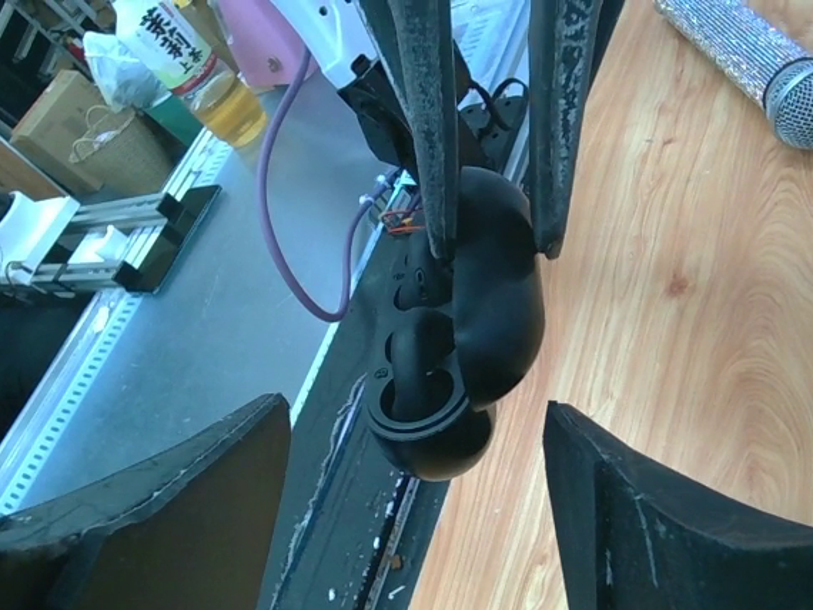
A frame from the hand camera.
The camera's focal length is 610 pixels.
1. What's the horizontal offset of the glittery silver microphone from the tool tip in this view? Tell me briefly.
22.0 centimeters to the right, approximately.
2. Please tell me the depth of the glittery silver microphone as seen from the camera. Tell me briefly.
Around 35.4 centimeters.
